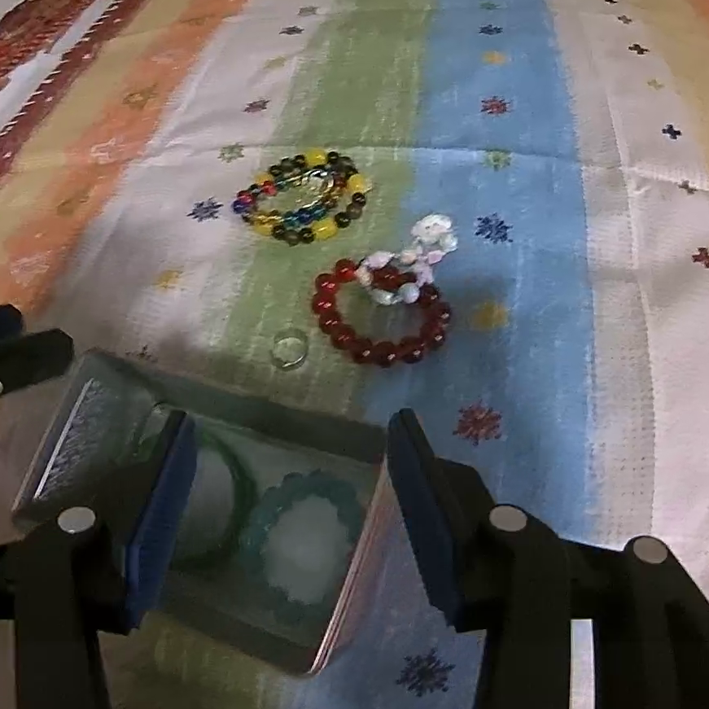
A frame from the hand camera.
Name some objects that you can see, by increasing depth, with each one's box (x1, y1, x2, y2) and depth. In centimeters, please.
green bangle: [239, 470, 365, 624], 22.0 cm
green bangle: [138, 421, 257, 570], 22.7 cm
gray rectangular box: [13, 351, 395, 674], 22.7 cm
red bead bracelet: [311, 259, 452, 368], 24.8 cm
silver ring: [271, 327, 309, 370], 26.9 cm
white beaded bracelet: [355, 213, 457, 306], 27.8 cm
multicolored bead bracelet: [232, 149, 371, 246], 31.4 cm

